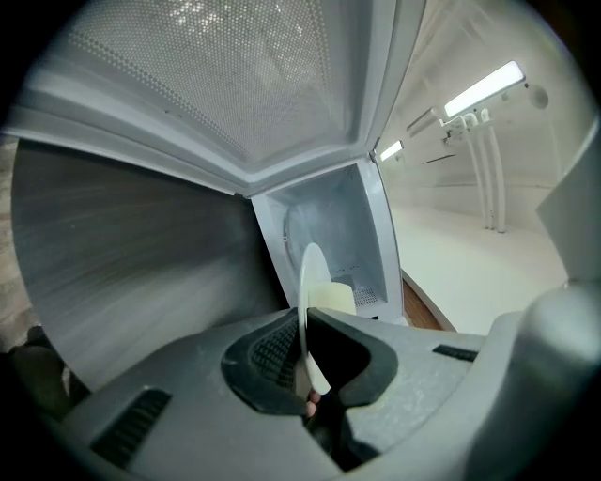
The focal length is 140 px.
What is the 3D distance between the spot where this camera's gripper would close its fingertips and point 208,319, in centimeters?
11.9

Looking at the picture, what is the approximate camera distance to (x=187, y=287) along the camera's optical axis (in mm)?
120

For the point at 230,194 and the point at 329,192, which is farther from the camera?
the point at 329,192

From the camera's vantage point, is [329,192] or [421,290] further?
[421,290]

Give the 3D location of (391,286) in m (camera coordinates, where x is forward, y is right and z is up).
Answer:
(0.246, 0.177, -0.094)

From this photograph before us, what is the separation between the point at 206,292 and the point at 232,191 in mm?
158

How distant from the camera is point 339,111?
0.114 m

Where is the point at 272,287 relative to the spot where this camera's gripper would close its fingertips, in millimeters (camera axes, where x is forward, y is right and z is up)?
(175, -67, -48)

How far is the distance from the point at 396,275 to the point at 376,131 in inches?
9.69

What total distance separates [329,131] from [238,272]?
0.750 feet

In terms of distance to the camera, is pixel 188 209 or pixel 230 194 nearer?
pixel 188 209

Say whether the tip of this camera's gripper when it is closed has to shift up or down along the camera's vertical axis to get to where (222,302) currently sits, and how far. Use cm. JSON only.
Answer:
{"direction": "down", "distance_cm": 2.8}

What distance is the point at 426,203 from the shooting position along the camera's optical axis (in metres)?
2.475

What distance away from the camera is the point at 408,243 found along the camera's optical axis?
1.466 metres

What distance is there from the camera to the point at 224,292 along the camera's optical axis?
166 mm

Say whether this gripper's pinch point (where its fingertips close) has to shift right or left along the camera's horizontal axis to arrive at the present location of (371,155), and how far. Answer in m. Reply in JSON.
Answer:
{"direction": "right", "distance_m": 0.111}

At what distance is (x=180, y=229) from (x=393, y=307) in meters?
0.382

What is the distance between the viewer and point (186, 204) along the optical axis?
0.459ft

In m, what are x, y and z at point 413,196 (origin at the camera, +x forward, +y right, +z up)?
(2.901, 2.767, 1.028)

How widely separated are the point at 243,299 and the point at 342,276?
335mm

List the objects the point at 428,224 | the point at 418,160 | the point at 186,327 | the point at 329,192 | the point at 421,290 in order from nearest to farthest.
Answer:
the point at 186,327, the point at 329,192, the point at 421,290, the point at 428,224, the point at 418,160

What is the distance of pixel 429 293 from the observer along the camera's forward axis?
736mm

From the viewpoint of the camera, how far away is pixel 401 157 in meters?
2.705

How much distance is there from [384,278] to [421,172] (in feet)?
11.585

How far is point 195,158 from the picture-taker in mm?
114

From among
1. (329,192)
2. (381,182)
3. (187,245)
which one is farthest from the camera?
(329,192)

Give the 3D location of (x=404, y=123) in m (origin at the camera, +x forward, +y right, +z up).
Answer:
(2.370, 2.439, 2.729)
